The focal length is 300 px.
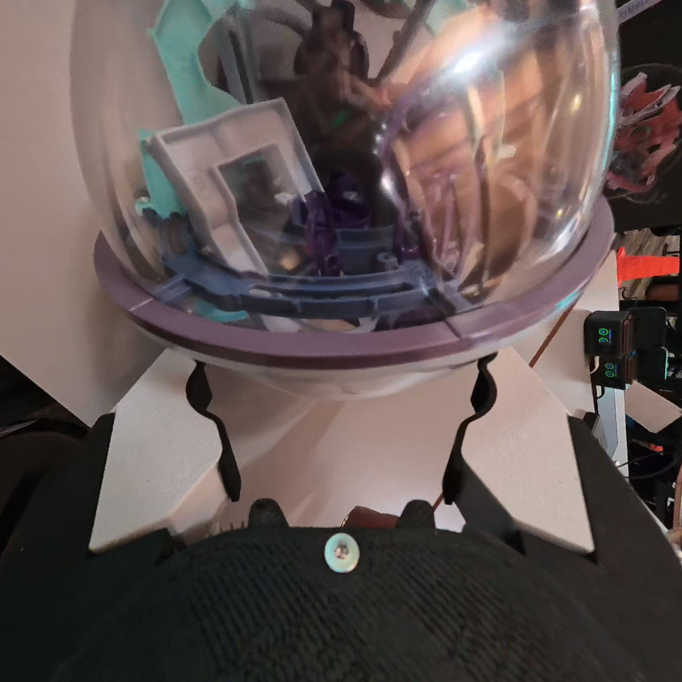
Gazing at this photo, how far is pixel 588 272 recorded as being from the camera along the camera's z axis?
0.230ft

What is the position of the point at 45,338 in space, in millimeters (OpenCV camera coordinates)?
(-130, -1, 131)

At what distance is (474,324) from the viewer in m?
0.07

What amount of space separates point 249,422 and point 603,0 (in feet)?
0.69

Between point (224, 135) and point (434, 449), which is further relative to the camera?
point (434, 449)

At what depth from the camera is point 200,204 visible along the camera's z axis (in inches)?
2.79

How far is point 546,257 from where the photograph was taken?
0.233 ft

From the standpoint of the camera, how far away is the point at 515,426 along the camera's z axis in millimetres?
77

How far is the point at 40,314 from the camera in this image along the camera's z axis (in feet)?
0.43

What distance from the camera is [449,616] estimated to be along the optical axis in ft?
0.14

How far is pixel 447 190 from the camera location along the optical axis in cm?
6.8

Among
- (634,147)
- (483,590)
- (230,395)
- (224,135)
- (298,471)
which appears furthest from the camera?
(634,147)

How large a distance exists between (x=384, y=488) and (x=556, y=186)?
0.26 meters

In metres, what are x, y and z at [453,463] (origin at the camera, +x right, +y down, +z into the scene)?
(0.027, 0.030, 0.071)

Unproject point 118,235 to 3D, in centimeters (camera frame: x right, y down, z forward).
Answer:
(-6.3, -3.0, 8.5)

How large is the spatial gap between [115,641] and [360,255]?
76 millimetres

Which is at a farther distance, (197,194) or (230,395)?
(230,395)

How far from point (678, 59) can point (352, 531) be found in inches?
14.93

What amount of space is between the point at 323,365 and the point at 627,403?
3.31 metres

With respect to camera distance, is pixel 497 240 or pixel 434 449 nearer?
pixel 497 240

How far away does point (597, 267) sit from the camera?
7.1 cm

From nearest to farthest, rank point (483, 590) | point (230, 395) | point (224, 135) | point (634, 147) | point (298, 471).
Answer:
point (483, 590)
point (224, 135)
point (230, 395)
point (298, 471)
point (634, 147)
